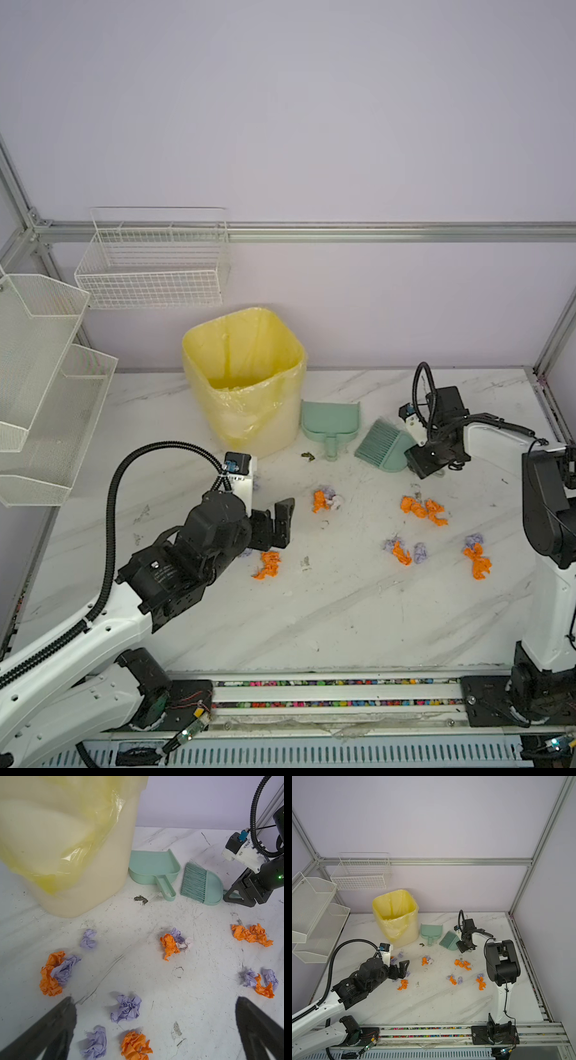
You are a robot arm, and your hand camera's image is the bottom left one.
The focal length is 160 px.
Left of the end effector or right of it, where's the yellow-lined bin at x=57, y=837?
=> left
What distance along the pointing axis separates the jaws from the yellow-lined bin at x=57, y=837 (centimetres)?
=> 11.9
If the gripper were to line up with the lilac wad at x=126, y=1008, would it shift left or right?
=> left
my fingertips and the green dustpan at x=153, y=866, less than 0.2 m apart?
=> No
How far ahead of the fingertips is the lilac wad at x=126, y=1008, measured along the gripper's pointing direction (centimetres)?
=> 9.5
